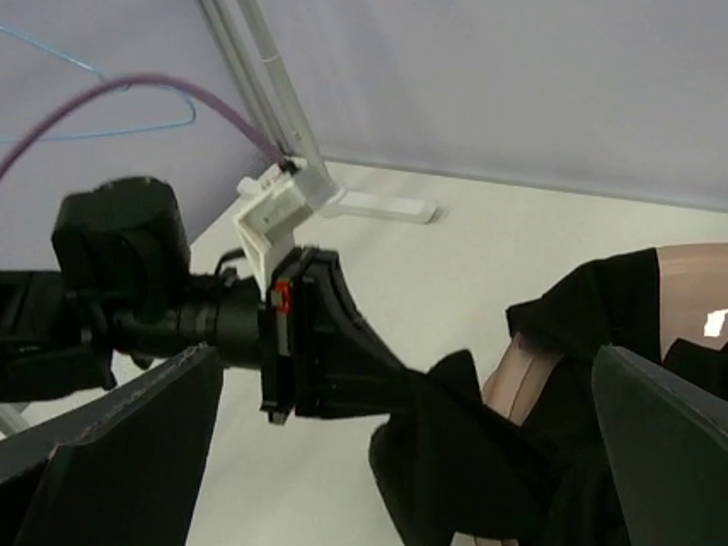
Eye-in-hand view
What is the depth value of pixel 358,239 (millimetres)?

Roughly 954 mm

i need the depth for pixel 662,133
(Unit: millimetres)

Roughly 781 mm

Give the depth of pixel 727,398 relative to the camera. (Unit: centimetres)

Roughly 53.6 cm

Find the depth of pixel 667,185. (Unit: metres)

Roughly 0.827 m

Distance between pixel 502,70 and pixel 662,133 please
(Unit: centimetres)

Roughly 21.5 cm

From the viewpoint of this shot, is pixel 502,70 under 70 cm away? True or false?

False

